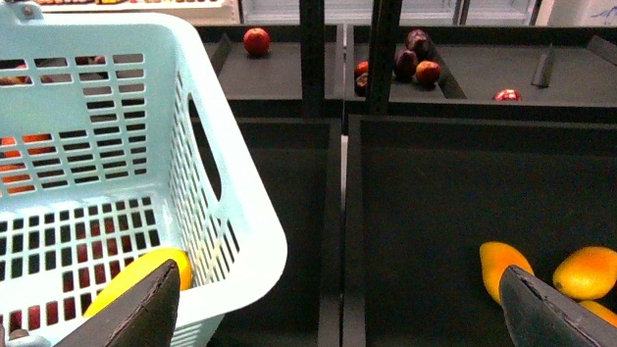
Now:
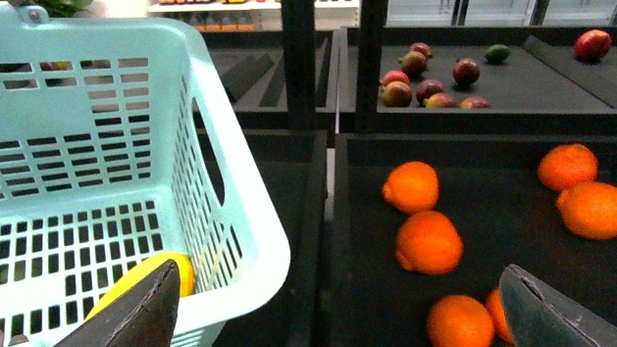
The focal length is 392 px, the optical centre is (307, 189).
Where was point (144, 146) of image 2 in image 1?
[140, 142]
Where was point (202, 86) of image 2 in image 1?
[198, 81]
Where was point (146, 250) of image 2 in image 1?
[143, 246]
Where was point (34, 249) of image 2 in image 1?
[31, 246]
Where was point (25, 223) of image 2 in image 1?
[20, 220]
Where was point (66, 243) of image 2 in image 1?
[62, 240]
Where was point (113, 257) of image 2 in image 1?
[110, 253]
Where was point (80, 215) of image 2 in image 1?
[77, 211]
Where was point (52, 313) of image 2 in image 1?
[50, 309]
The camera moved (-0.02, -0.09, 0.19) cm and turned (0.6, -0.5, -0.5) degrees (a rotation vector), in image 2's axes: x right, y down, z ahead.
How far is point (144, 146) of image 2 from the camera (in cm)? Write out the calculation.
In image 1: (140, 142)
Lens distortion: small
Without the rotation = (140, 142) rotated by (-0.6, 0.5, 0.5) degrees = (145, 145)
Parallax in x = 145 - 144 = 1 px, too small to triangulate
Depth ~ 41.3 cm
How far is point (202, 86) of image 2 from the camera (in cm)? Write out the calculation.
In image 1: (198, 81)
Lens distortion: small
Without the rotation = (198, 81) rotated by (-0.6, 0.5, 0.5) degrees = (203, 85)
Parallax in x = 203 - 202 = 1 px, too small to triangulate
Depth ~ 29.6 cm
